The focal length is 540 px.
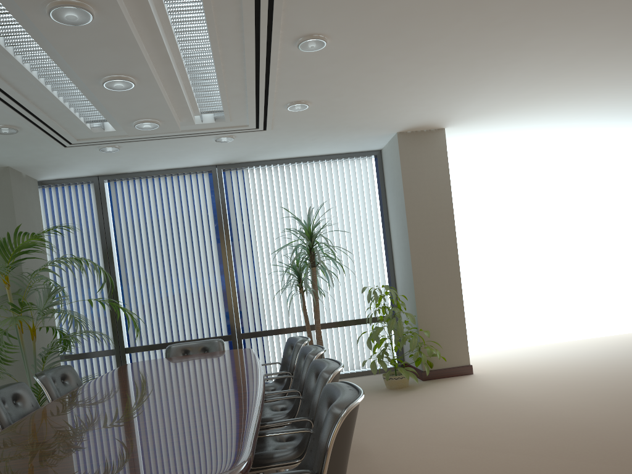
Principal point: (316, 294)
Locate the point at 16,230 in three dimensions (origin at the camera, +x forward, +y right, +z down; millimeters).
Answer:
(5075, -2794, -600)

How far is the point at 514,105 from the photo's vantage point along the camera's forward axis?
6.02 metres

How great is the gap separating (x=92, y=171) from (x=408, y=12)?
4.72m

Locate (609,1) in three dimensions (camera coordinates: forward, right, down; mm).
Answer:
(3722, 2007, -2006)

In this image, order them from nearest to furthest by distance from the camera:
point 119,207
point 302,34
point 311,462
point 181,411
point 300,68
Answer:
point 311,462
point 181,411
point 302,34
point 300,68
point 119,207

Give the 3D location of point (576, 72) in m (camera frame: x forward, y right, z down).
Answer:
(5.13, 2.46, -2.10)

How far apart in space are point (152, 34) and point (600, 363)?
19.5ft

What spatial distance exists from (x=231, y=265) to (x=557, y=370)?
167 inches

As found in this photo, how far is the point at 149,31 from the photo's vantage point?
3194mm

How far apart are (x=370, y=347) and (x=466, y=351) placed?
128 cm

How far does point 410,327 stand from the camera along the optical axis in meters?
7.00

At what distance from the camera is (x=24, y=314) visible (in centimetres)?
616

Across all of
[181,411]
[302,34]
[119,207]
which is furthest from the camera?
[119,207]

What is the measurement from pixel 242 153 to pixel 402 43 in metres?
3.13

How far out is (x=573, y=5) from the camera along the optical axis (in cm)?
371

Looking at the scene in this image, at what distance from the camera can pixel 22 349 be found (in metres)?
5.26

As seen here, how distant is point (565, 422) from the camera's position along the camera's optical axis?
4.42 metres

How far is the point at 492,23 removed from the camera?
12.6 ft

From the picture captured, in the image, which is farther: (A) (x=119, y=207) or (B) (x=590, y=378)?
(A) (x=119, y=207)

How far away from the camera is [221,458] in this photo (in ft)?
6.75

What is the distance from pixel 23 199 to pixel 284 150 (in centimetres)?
316

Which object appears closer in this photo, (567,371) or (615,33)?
(615,33)

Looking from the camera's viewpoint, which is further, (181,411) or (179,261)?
(179,261)
